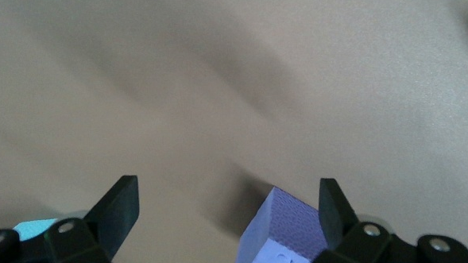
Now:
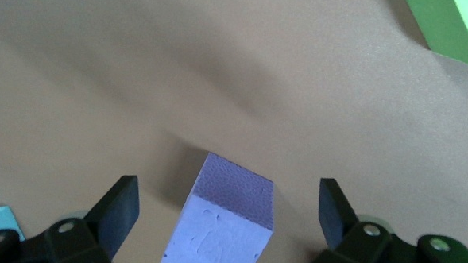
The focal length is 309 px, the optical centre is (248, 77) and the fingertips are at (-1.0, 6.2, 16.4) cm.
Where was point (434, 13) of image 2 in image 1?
out of view
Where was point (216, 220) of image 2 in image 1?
out of view
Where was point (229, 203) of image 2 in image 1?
[302, 247]
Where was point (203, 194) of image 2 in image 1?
[278, 237]
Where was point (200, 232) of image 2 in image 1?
out of view
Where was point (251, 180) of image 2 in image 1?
[316, 219]
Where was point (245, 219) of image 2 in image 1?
out of view
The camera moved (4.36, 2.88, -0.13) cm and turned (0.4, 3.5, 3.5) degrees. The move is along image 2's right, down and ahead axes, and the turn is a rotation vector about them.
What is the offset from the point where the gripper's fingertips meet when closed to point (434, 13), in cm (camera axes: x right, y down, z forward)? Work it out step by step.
Same point in image 1: out of view, so can't triangulate
Depth by eye ≈ 18.7 cm
Right of the camera = (x - centre x) * depth / focal length = (434 - 248) * 18.7 / 309 = 11.3 cm
Down from the camera = (y - centre y) * depth / focal length = (13 - 77) * 18.7 / 309 = -3.9 cm
Offset = (right, down, depth) - fingertips = (11.3, -3.9, 18.7) - (-1.0, 6.2, 16.4) = (12.3, -10.1, 2.3) cm
Would closing now pinch that exact spot? no
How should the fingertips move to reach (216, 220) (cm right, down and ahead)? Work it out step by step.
Same point in image 1: out of view, so can't triangulate
Depth by eye ≈ 20.1 cm
Right of the camera = (x - centre x) * depth / focal length = (216 - 248) * 20.1 / 309 = -2.1 cm
Down from the camera = (y - centre y) * depth / focal length = (220 - 77) * 20.1 / 309 = 9.3 cm
Offset = (right, down, depth) - fingertips = (-2.1, 9.3, 20.1) - (-1.0, 6.2, 16.4) = (-1.1, 3.1, 3.7) cm
Would closing now pinch that exact spot? no
